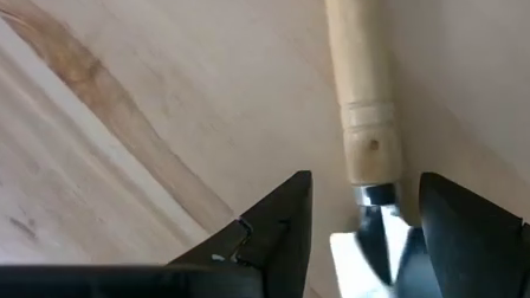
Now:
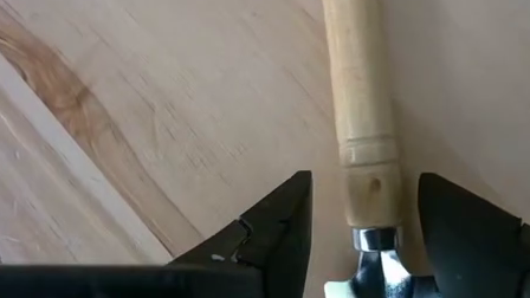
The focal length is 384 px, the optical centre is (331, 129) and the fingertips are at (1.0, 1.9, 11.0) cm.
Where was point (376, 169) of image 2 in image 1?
[375, 131]
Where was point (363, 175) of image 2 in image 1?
[363, 136]
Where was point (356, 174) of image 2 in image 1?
[356, 135]
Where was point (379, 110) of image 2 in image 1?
[376, 75]
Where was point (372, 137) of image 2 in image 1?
[370, 101]
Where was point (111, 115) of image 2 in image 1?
[124, 86]
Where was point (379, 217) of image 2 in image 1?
[378, 175]
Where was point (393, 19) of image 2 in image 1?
out of view
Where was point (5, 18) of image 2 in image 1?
out of view
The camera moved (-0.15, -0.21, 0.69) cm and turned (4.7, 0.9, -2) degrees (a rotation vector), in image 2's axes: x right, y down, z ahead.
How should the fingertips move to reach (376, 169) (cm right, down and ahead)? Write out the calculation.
Same point in image 1: (375, 131)
Lens distortion: small
With the camera's turn undone = (375, 131) rotated by (-4.7, -0.9, 2) degrees = (368, 164)
Shift in x = 368 - 376 = -8 px, too small to triangulate
Depth by eye ≈ 11.1 cm
Right of the camera = (x - centre x) · depth / focal length = (376 - 331) · 11.1 / 384 = 1.3 cm
Down from the camera = (y - centre y) · depth / focal length = (169 - 129) · 11.1 / 384 = 1.2 cm
Offset = (right, down, depth) - fingertips = (1.3, 1.2, 11.1) - (1.0, 1.9, 11.0) = (0.3, -0.7, 0.1) cm
Would closing now pinch that exact spot? yes
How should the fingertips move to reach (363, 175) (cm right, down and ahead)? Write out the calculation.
Same point in image 1: (363, 136)
Lens distortion: small
With the camera's turn undone = (363, 136) rotated by (-4.7, -0.9, 2) degrees = (356, 169)
Shift in x = 356 - 363 = -7 px, too small to triangulate
Depth by eye ≈ 11.1 cm
Right of the camera = (x - centre x) · depth / focal length = (363 - 331) · 11.1 / 384 = 0.9 cm
Down from the camera = (y - centre y) · depth / focal length = (175 - 129) · 11.1 / 384 = 1.3 cm
Offset = (right, down, depth) - fingertips = (0.9, 1.3, 11.1) - (1.0, 1.9, 11.0) = (-0.1, -0.6, 0.1) cm
Would closing now pinch that exact spot? yes
